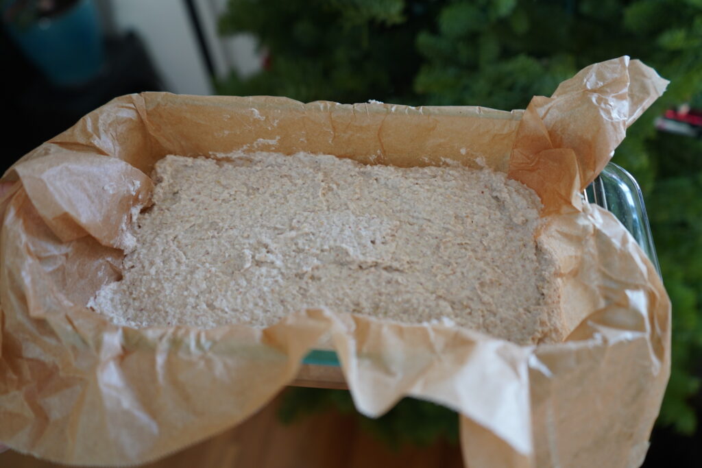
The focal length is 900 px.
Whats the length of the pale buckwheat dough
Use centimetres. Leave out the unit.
19.6
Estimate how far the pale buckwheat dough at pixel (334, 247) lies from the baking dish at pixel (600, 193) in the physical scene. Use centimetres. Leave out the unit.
12.8
